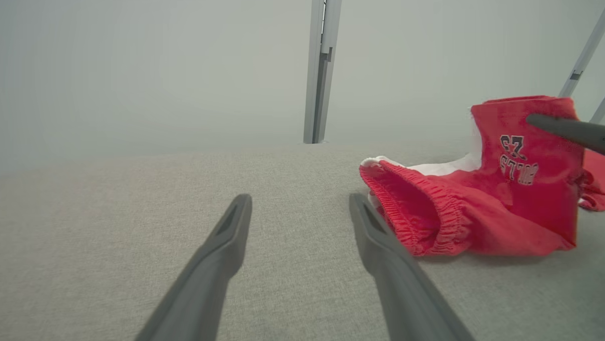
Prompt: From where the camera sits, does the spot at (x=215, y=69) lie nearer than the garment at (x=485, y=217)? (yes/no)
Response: No

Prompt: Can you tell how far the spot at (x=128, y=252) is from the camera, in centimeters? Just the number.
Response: 20.5

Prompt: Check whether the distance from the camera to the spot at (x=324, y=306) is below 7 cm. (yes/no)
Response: No

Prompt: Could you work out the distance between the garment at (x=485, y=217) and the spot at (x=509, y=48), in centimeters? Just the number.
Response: 89.6

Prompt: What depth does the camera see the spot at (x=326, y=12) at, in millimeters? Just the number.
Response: 614

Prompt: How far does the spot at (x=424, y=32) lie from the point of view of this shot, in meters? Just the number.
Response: 0.691

